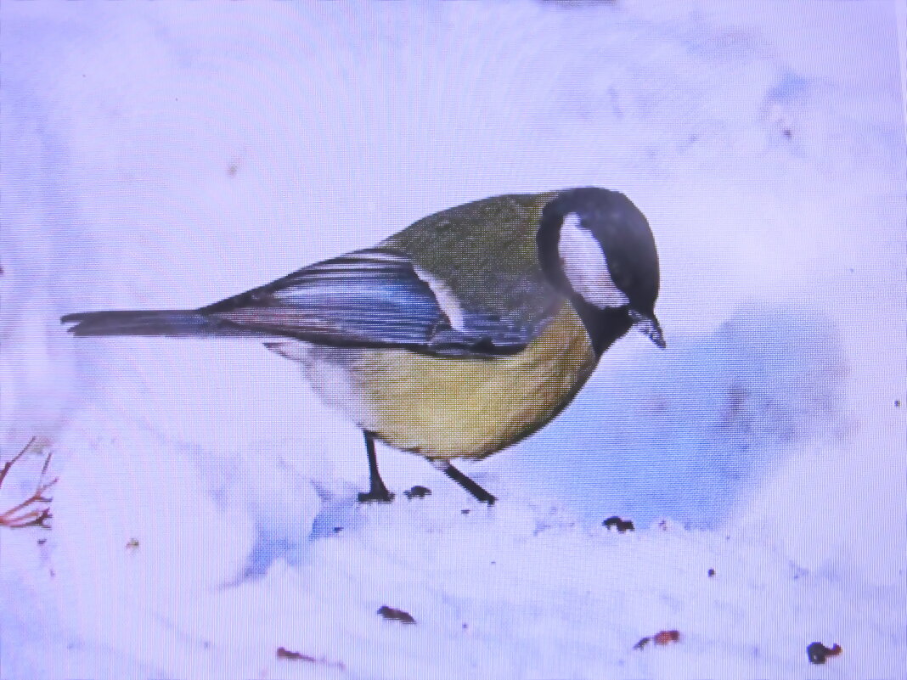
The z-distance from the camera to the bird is 216 mm.
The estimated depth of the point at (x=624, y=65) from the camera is 229 mm.
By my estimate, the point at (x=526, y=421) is 215 mm from the camera.
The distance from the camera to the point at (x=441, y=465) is 215 mm.
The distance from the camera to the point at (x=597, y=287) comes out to 221 mm.
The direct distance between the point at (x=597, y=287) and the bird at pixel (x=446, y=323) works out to 35 mm.
